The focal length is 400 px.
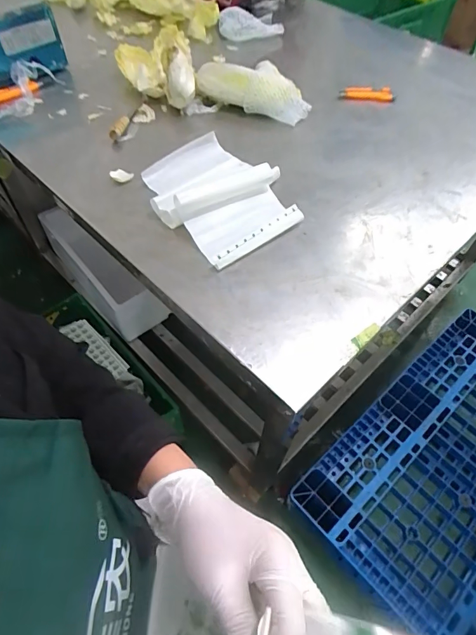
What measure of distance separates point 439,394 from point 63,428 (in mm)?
1339

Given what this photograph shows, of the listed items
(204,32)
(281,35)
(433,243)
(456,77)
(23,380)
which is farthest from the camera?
(204,32)

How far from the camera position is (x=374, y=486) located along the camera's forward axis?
3.817 feet

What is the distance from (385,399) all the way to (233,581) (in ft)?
3.837

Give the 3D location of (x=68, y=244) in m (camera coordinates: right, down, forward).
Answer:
(-0.627, -0.268, 1.494)

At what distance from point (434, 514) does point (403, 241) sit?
0.823 m

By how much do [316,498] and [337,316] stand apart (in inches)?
27.34

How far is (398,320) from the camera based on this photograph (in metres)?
1.409

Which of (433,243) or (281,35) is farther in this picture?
(281,35)

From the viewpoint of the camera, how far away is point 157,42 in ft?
4.055

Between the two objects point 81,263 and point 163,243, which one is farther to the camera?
point 81,263

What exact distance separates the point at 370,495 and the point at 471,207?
0.803 meters

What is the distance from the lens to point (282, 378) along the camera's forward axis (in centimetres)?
62.1

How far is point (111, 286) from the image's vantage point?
1293mm

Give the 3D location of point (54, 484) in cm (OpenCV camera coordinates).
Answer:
(-10.8, 9.8, 23.7)

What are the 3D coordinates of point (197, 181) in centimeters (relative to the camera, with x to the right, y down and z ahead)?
(-8.1, -27.2, 81.2)

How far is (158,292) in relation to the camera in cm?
73.5

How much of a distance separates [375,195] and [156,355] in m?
0.871

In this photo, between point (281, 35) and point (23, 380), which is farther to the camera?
point (281, 35)

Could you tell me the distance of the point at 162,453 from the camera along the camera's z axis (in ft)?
1.081

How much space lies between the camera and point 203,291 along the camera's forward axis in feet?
2.339

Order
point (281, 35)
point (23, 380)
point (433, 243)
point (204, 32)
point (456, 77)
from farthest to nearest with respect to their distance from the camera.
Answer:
point (204, 32)
point (281, 35)
point (456, 77)
point (433, 243)
point (23, 380)

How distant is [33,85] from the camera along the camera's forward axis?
1210 millimetres
